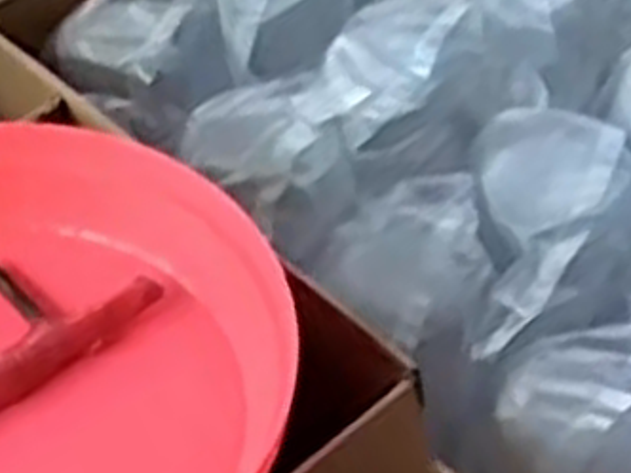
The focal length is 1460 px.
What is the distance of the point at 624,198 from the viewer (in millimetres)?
877

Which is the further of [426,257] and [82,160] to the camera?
[426,257]

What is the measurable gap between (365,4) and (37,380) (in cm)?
52.5

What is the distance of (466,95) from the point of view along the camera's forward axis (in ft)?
3.13

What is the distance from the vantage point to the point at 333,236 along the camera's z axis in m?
0.84

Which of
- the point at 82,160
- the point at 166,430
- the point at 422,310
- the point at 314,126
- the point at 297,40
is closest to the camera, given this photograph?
the point at 166,430

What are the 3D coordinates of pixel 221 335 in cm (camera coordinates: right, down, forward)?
(-3.9, 4.1, 59.7)

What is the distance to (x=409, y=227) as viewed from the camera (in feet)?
2.77

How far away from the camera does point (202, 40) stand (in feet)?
3.14

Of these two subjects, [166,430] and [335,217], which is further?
[335,217]

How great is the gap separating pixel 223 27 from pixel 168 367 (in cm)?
42.7

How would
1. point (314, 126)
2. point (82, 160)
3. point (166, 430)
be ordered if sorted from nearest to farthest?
point (166, 430) → point (82, 160) → point (314, 126)

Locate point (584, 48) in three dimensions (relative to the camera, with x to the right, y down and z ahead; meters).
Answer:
(0.183, -0.128, 1.009)

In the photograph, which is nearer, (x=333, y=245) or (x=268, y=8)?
(x=333, y=245)

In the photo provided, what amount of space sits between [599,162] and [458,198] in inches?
3.85

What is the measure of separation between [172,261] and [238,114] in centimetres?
30.5

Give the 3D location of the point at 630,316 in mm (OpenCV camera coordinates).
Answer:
(171, 44, 802)

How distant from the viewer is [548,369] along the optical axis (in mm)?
780

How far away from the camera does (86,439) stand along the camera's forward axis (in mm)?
558

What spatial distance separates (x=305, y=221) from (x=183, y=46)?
18.3 cm

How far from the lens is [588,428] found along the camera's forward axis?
753 mm

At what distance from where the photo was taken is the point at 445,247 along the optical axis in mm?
832
